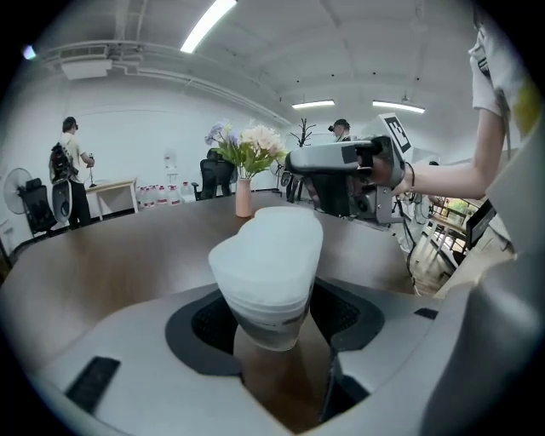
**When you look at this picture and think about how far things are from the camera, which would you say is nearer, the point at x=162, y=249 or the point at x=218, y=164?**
The point at x=162, y=249

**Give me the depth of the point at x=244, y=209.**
Approximately 0.42m

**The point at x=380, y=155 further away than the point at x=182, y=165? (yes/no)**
No

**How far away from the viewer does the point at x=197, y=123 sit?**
Approximately 2.33m

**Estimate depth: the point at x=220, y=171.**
Approximately 1.62m

